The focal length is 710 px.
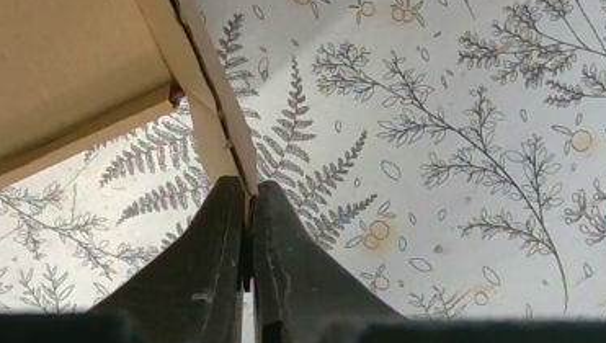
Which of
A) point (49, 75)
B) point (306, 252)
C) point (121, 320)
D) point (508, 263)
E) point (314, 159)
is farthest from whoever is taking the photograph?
point (508, 263)

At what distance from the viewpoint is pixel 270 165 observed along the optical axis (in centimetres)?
30.2

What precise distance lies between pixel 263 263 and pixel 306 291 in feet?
0.045

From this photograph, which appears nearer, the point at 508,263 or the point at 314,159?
the point at 314,159

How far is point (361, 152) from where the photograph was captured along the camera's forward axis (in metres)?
0.303

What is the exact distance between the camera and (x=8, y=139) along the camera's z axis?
0.284m

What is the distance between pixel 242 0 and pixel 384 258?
127 millimetres

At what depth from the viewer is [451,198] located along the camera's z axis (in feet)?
1.024

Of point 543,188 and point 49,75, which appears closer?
point 49,75

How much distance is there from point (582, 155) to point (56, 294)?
0.235 m

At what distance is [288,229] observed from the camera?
111 mm

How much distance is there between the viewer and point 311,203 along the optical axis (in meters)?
0.307

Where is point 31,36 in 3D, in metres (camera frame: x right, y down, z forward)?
(-0.110, -0.054, 0.274)

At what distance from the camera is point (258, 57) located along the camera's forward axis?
0.289 m

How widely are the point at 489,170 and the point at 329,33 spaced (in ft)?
0.299

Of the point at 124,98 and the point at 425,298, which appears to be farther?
the point at 425,298

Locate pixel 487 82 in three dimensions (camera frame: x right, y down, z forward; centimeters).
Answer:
(7.7, -3.8, 30.0)

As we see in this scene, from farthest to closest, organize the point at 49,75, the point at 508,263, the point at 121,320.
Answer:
the point at 508,263, the point at 49,75, the point at 121,320

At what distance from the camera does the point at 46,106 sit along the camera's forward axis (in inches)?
11.12

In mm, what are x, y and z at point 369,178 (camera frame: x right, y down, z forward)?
(28, 3, 307)

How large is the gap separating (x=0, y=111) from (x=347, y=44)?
0.145 meters

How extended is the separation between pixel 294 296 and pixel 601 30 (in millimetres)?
259

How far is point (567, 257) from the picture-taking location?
32.4cm
